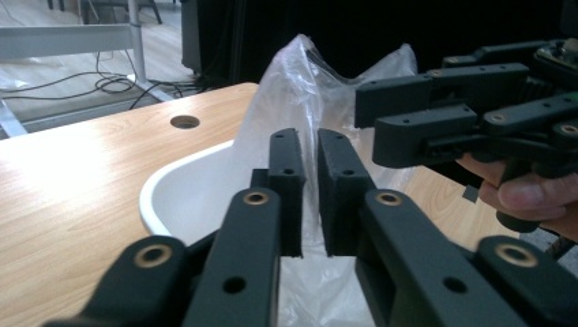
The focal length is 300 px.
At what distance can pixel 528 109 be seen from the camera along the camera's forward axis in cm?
12.2

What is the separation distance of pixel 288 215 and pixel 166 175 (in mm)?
104

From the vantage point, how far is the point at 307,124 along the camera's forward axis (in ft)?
0.41

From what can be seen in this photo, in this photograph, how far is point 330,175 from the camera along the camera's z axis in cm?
8.4

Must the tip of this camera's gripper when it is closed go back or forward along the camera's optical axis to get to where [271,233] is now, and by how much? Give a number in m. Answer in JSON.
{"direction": "back", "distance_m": 0.045}

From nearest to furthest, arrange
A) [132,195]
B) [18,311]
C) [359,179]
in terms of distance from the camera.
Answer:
1. [359,179]
2. [18,311]
3. [132,195]

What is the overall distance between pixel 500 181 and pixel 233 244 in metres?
0.19

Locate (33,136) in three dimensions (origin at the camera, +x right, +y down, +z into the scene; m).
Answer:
(-0.357, -0.037, 0.411)

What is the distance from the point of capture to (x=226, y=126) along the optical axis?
53.0 cm

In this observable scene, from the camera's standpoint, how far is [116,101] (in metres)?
1.73

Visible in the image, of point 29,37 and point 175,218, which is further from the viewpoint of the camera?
point 29,37

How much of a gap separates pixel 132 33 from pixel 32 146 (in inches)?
63.86

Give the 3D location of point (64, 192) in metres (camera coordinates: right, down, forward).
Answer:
(-0.259, 0.034, 0.339)

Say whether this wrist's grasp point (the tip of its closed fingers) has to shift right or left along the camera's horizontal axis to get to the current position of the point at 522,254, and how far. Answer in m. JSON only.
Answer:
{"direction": "right", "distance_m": 0.041}

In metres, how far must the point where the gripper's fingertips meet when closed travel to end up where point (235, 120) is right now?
0.46

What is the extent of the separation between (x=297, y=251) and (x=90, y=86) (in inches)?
85.66

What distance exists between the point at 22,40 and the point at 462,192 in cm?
190.0

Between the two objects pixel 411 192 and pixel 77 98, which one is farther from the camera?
pixel 77 98

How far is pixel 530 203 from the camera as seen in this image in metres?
0.16

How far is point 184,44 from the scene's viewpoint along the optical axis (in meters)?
2.00

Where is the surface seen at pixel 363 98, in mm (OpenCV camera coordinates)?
(38, -33, 149)

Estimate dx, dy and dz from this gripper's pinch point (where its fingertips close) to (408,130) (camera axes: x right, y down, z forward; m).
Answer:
(0.044, -0.009, 0.013)

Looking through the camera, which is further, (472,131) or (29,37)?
(29,37)

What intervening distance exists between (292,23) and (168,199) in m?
1.49

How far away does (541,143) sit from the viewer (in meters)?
0.12

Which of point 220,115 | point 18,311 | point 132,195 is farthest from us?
point 220,115

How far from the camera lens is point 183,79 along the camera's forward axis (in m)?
2.12
